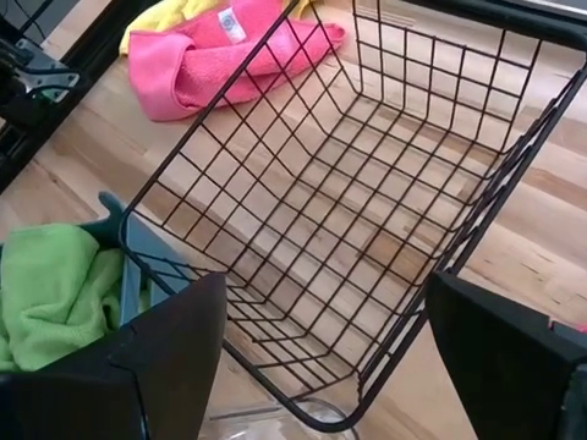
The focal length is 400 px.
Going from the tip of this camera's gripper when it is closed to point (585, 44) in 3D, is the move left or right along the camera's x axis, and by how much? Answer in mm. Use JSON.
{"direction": "right", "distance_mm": 167}

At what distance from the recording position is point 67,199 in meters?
0.514

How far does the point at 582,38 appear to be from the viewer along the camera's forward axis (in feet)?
0.790

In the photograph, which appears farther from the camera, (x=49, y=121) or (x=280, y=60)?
(x=49, y=121)

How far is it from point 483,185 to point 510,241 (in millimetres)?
55

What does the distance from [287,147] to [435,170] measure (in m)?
0.155

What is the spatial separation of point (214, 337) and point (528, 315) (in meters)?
0.067

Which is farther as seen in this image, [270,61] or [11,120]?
[11,120]

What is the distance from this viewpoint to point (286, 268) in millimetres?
382

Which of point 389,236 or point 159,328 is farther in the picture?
point 389,236

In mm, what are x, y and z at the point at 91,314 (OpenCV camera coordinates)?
(-162, 76, 316)

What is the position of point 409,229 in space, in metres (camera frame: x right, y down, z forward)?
(0.104, 0.008, 0.359)

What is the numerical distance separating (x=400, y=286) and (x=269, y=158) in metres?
0.194

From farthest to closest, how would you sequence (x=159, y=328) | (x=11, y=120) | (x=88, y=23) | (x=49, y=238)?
(x=88, y=23) → (x=11, y=120) → (x=49, y=238) → (x=159, y=328)

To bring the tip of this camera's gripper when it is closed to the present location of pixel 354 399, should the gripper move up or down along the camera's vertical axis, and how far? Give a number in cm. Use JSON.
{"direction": "down", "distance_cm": 12.7}

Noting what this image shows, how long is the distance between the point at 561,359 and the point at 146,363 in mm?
64

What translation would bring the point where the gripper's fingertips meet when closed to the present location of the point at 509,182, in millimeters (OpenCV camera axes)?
(111, -40, 114)

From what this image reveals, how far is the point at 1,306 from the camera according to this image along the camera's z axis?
36.2 cm

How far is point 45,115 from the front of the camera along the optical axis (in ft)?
1.859

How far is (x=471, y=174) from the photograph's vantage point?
358 millimetres

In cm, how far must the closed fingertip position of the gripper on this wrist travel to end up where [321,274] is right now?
26.3

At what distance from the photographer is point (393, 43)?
438 millimetres

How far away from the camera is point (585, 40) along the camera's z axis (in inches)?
9.45

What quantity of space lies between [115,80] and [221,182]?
274 millimetres

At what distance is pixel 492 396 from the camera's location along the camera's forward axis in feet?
0.254

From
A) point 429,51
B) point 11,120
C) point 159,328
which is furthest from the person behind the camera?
point 11,120

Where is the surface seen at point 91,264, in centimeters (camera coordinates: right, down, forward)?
(-18.9, 4.2, 36.9)
